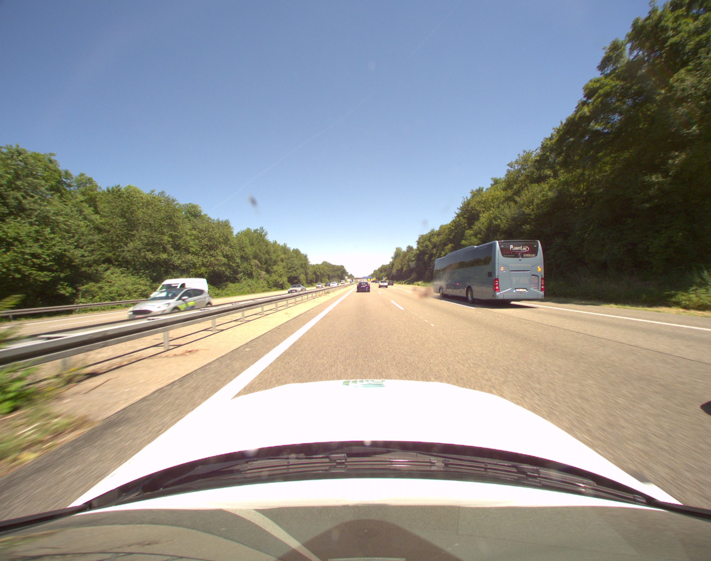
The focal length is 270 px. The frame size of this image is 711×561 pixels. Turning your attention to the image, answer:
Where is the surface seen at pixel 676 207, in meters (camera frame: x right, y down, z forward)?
(16.99, -3.78, 14.30)

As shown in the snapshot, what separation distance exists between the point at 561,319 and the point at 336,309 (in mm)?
9238

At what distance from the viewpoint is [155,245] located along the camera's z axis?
37500 millimetres

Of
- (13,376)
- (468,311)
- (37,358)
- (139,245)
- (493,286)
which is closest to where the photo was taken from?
(13,376)

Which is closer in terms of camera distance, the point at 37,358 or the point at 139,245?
the point at 37,358

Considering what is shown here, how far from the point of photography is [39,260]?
2171 cm

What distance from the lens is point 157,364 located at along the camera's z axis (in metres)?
4.94

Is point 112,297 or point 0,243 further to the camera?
point 112,297

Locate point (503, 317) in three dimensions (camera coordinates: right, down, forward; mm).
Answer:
(5384, 1440, 10028)

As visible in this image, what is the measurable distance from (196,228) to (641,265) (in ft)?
205

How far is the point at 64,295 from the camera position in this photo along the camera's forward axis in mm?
25207

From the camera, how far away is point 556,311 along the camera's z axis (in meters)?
11.6

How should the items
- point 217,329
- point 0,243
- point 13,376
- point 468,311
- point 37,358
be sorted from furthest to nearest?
point 0,243
point 468,311
point 217,329
point 37,358
point 13,376

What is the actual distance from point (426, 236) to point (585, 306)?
6508cm

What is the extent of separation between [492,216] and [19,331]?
3697 cm

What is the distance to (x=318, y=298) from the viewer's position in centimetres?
2318

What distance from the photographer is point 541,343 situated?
6007 mm

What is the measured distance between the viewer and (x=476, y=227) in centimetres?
3881

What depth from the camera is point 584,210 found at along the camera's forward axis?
68.6 ft

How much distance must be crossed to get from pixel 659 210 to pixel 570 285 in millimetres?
6731

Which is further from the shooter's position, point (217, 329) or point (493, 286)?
point (493, 286)

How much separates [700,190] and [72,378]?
23620 millimetres

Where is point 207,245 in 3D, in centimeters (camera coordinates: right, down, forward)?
(-2917, -630, 5084)
